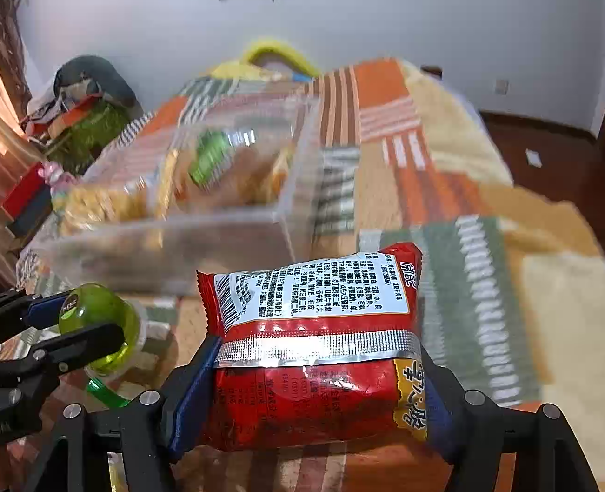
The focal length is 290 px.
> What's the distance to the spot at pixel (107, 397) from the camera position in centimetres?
11.2 centimeters
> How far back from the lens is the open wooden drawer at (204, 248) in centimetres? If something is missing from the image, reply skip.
skip
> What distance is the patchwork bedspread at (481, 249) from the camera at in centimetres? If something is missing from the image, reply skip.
15.6 centimeters
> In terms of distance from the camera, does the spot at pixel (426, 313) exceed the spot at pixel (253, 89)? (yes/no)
no
